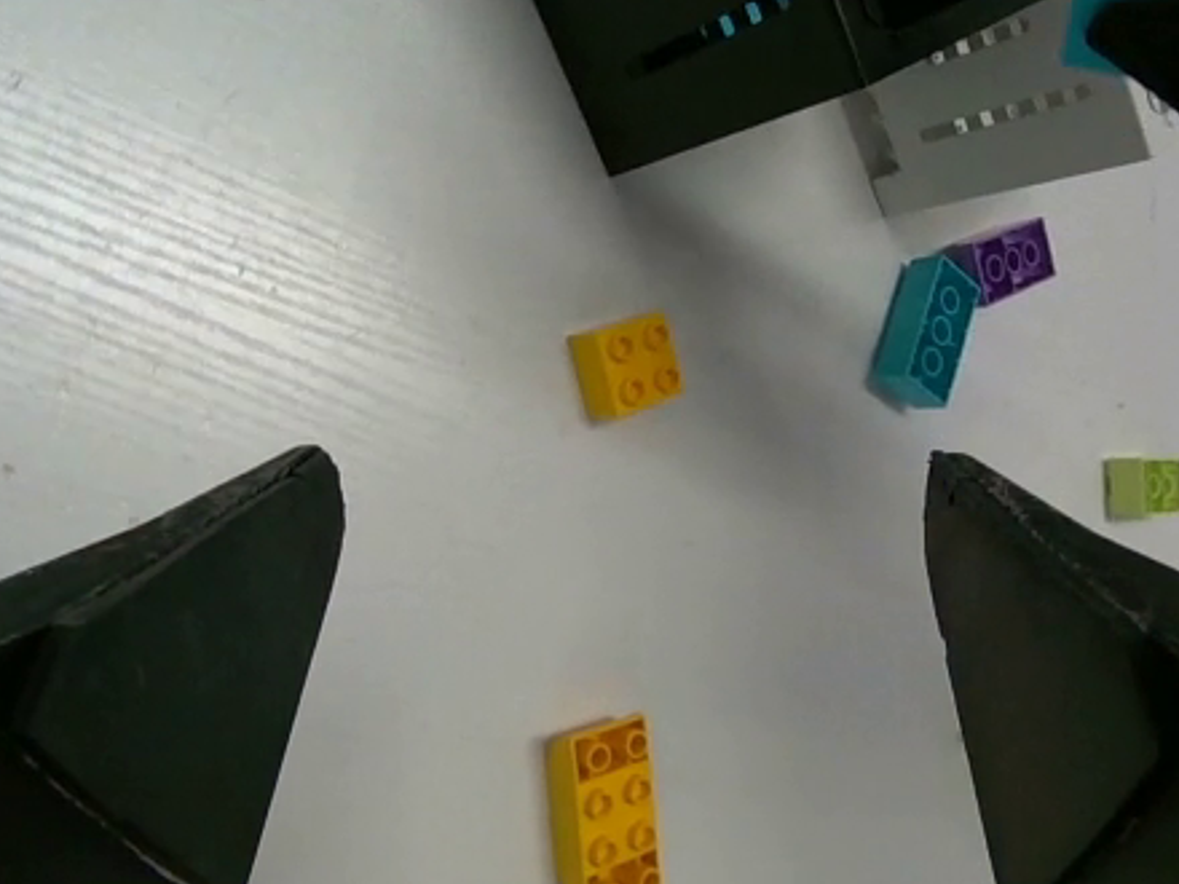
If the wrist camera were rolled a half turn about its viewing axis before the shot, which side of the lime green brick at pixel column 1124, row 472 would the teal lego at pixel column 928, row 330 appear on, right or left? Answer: right
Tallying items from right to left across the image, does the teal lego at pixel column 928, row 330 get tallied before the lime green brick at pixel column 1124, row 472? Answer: no
